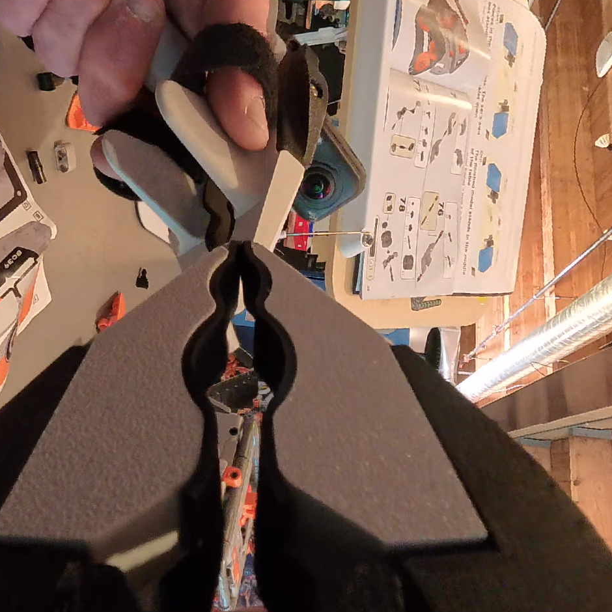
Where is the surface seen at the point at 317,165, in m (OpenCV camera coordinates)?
(0.004, -0.078, 0.291)

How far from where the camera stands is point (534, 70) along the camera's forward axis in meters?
0.57

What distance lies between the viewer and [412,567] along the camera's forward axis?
64 millimetres

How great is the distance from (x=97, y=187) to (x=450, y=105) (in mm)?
315

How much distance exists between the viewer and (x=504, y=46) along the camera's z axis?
0.53 m

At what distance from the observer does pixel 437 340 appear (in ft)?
13.76

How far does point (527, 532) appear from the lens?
0.07m

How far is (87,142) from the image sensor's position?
307 millimetres

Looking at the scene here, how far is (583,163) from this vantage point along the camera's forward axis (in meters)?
5.21

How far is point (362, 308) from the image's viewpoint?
1.509ft

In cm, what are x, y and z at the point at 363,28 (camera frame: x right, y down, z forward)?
(4.1, -21.4, 40.9)

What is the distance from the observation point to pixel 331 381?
0.09 meters

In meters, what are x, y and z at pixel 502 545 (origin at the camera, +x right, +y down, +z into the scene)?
(0.023, 0.029, 0.068)
